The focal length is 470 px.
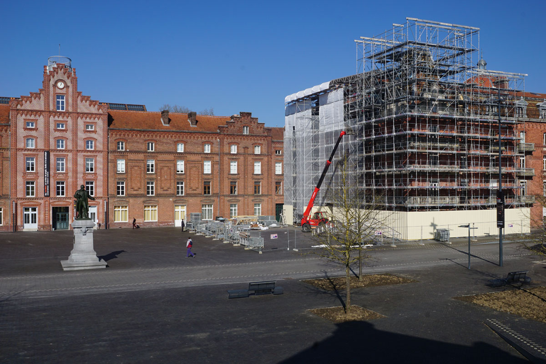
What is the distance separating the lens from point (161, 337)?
14727 mm

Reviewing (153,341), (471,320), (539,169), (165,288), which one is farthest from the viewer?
(539,169)

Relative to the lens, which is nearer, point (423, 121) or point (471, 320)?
point (471, 320)

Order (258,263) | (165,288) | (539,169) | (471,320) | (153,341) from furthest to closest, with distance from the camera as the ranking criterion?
1. (539,169)
2. (258,263)
3. (165,288)
4. (471,320)
5. (153,341)

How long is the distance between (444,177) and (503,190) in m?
8.07

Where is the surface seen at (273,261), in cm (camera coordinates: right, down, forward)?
(2, 526, 3088)

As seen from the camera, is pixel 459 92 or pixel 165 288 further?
pixel 459 92

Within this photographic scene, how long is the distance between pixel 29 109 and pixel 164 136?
569 inches

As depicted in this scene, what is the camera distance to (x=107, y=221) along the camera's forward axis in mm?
52719

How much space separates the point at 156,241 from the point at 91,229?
14.2 meters

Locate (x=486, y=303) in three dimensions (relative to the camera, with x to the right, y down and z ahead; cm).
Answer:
(881, 501, 1925)

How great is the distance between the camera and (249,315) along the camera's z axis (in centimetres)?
1752

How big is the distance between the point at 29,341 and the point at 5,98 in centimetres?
4739

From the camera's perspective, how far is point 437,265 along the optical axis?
2922 centimetres

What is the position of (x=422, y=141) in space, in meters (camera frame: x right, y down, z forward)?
(13.44, -3.65, 41.78)

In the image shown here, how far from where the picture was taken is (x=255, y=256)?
32.8m

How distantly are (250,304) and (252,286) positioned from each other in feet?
5.04

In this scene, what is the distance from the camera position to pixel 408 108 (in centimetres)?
4072

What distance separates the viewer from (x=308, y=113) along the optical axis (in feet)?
180

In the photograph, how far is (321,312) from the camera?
17.9m

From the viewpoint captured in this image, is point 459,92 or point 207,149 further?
point 207,149

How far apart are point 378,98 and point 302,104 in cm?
1406

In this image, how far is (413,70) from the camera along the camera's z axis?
41.5m
